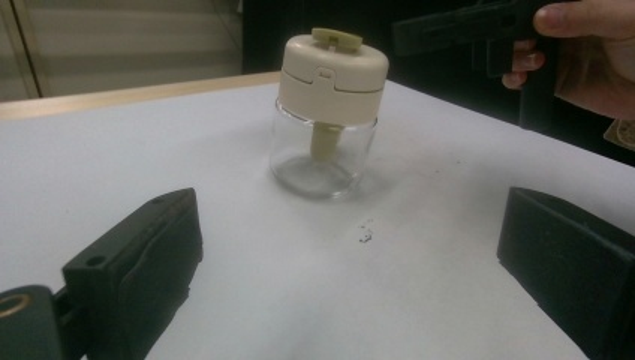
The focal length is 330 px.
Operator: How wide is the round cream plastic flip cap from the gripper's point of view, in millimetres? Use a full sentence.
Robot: The real-world width of the round cream plastic flip cap is close to 72 millimeters.
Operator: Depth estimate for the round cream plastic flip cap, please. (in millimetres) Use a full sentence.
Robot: The round cream plastic flip cap has a depth from the camera of 214 millimeters.
